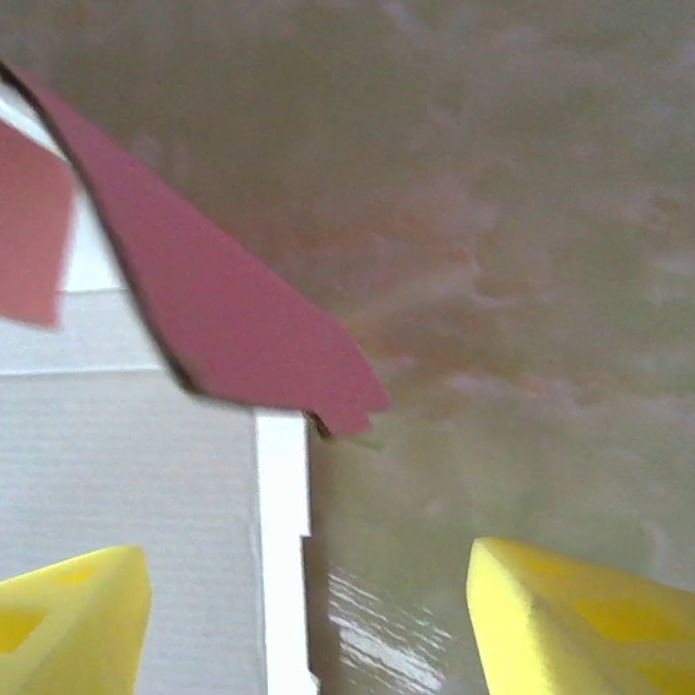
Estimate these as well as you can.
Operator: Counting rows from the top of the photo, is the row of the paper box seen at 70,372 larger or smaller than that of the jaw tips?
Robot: Smaller.
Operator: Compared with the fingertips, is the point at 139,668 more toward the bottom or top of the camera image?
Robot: Bottom.
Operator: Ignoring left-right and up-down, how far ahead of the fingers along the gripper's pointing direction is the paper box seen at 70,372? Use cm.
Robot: Approximately 10.1 cm.
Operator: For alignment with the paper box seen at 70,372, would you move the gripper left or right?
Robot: Left.
